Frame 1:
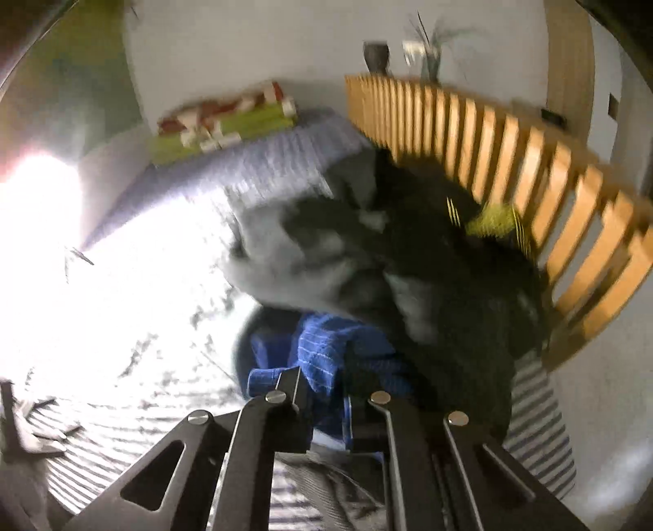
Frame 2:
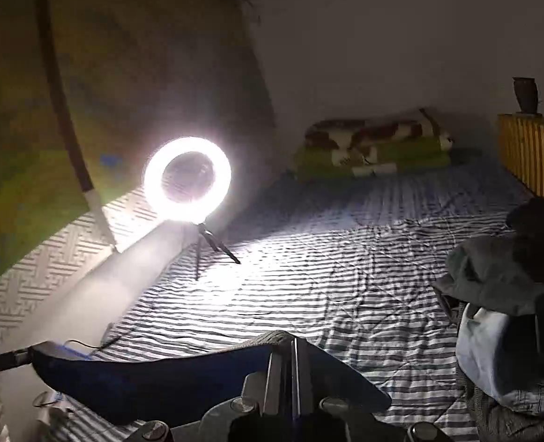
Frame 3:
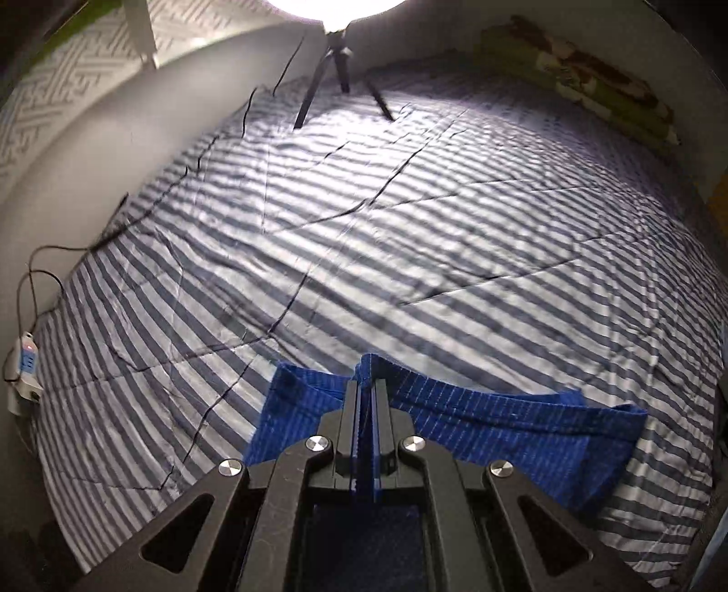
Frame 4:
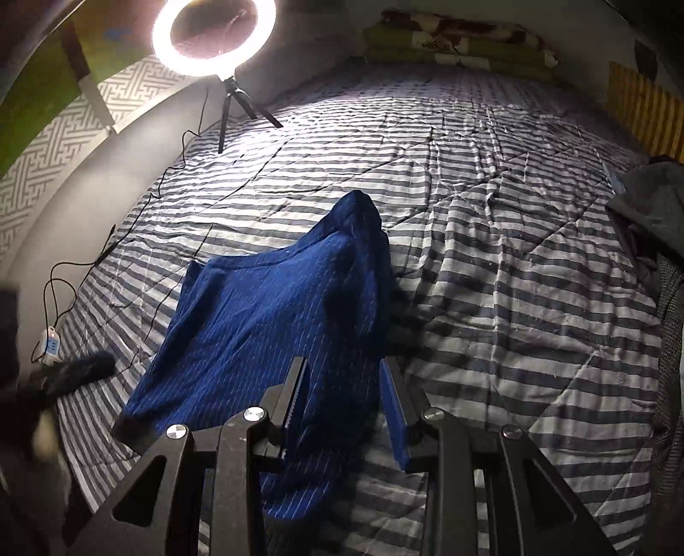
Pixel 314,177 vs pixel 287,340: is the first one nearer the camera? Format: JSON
{"answer": false}
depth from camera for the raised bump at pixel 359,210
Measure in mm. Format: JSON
{"answer_mm": 201}
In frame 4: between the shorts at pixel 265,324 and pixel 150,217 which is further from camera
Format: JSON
{"answer": "pixel 150,217"}
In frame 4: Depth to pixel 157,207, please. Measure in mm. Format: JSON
{"answer_mm": 441}
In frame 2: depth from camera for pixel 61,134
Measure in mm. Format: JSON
{"answer_mm": 692}
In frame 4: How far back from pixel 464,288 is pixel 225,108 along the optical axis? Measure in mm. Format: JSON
{"answer_mm": 274}
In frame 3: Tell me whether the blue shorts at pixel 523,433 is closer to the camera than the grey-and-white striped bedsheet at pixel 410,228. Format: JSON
{"answer": true}
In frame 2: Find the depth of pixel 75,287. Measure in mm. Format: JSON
{"answer_mm": 732}
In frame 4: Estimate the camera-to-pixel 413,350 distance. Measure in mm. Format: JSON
{"answer_mm": 181}
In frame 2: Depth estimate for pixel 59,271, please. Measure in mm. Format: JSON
{"answer_mm": 667}
